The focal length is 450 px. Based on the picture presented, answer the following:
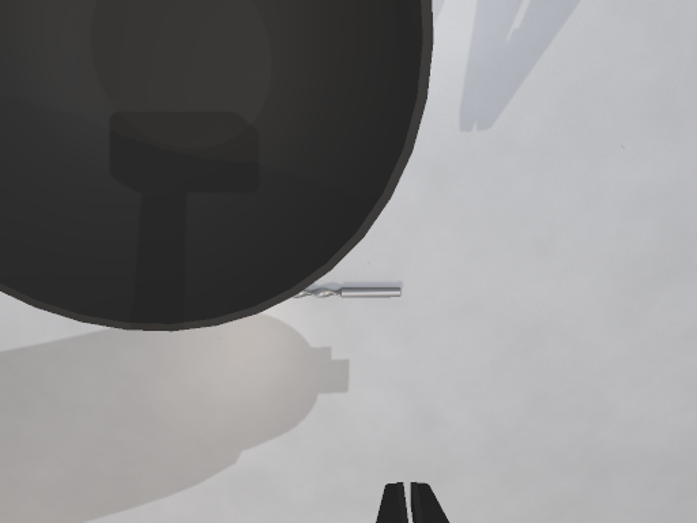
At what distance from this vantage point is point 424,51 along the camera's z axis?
127 millimetres

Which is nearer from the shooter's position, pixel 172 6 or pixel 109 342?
pixel 172 6

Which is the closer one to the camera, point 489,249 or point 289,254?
point 289,254

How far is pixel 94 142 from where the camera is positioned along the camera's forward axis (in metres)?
0.190

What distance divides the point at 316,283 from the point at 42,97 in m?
0.139

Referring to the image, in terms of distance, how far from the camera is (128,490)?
0.280 metres

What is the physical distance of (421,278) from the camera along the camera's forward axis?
22.9 cm

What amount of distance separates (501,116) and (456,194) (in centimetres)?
3.8

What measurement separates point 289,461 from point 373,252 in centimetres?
14.4

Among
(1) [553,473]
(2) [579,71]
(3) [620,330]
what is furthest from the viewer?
(1) [553,473]

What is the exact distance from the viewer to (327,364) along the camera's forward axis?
24.7cm

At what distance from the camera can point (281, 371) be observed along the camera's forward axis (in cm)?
24.8

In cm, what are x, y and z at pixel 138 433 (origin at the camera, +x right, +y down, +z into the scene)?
(-12.2, 10.0, 26.3)

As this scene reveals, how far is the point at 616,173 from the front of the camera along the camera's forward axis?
21.0cm

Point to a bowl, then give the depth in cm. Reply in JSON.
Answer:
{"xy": [198, 149], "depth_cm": 19.7}

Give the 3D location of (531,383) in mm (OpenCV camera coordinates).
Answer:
(104, 69, 256)

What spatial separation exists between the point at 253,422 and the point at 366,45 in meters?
0.207

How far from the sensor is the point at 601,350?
24.9cm
